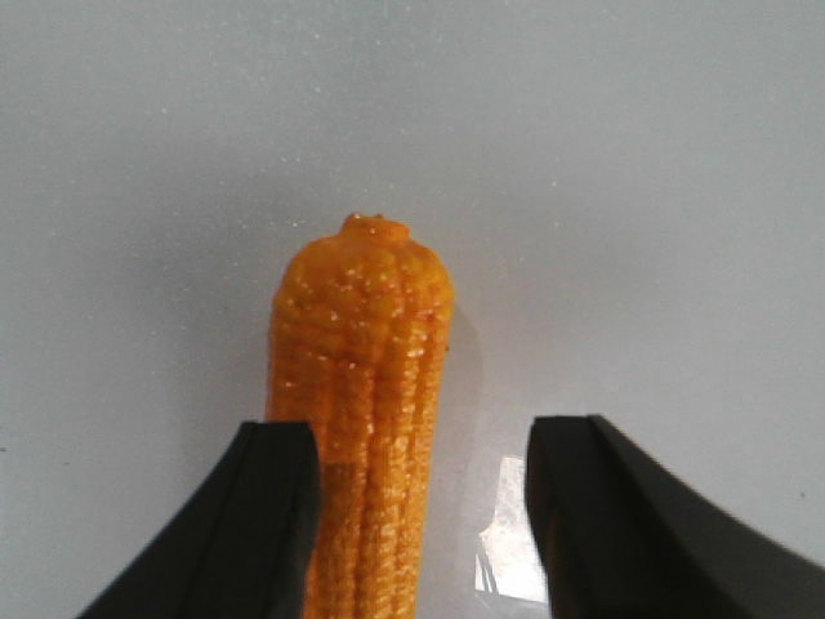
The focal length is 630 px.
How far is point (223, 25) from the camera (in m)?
0.19
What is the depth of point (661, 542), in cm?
7.9
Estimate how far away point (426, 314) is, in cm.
14.5
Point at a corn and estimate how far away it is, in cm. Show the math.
Position in the image: (362, 306)
Edges: (266, 407), (433, 428)
Apparent size = sqrt((433 - 266)^2 + (428 - 407)^2) = 168 px
Physical size ≈ 4.0 cm
Distance = focal length * physical size / apparent size = 630 * 4.0 / 168 = 15.0 cm
